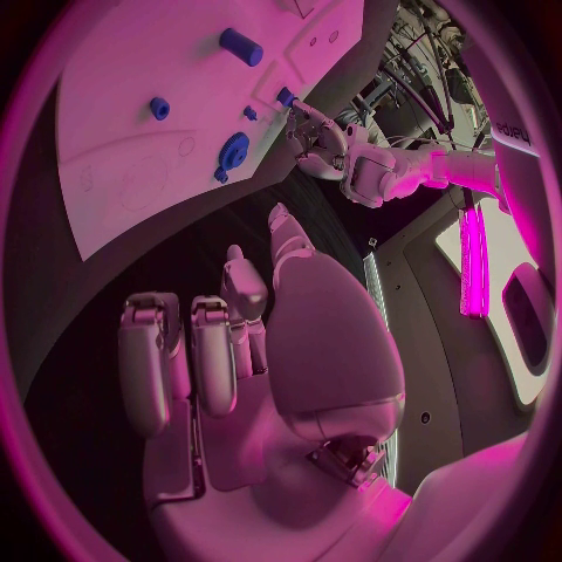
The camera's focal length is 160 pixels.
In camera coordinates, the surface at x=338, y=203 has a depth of 91 inches.
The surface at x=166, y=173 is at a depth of 6 inches.
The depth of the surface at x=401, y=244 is 78 inches.
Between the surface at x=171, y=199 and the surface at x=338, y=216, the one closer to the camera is the surface at x=171, y=199.
